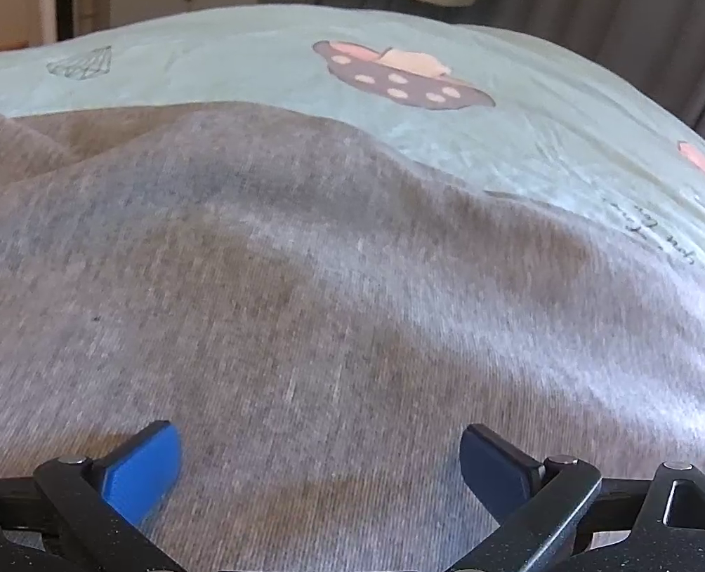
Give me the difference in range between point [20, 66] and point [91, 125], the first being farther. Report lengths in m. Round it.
0.08 metres, approximately.
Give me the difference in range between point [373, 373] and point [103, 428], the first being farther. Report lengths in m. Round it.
0.03 metres, approximately.
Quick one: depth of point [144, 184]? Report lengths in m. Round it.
The depth is 0.19 metres.
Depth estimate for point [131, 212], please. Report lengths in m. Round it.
0.18 metres from the camera.
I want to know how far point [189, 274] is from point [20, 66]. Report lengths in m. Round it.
Just about 0.28 metres.
